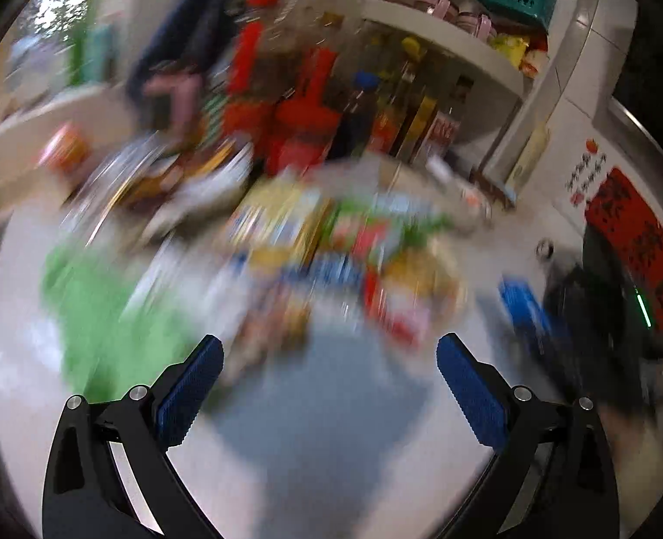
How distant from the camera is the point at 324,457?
157 mm

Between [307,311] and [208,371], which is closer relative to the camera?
[208,371]

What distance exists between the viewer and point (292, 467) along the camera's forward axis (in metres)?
0.147

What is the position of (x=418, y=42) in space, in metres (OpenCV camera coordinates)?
(0.136, -0.352, 0.287)

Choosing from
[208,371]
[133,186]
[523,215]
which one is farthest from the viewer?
[523,215]

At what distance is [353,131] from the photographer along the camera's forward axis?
378 mm

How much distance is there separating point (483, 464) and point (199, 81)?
0.494 meters

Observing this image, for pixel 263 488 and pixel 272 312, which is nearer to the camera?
pixel 263 488

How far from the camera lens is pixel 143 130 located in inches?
10.10

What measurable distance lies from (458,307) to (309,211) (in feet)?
0.700

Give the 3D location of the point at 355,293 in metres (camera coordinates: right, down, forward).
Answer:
(0.024, 0.024, 0.266)

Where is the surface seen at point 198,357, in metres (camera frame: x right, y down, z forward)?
(-0.050, 0.033, 0.088)

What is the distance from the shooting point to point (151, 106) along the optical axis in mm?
229

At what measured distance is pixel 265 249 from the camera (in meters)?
0.233

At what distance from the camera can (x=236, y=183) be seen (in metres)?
0.249

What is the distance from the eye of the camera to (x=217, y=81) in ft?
0.724

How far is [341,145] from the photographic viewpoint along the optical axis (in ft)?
1.282

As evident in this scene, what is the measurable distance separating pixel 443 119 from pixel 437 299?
0.366 m

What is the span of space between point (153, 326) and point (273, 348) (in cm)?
9.7

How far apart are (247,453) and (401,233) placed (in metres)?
0.216

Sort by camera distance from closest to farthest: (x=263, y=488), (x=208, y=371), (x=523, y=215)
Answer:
(x=208, y=371) < (x=263, y=488) < (x=523, y=215)

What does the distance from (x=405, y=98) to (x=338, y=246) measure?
1.071 feet
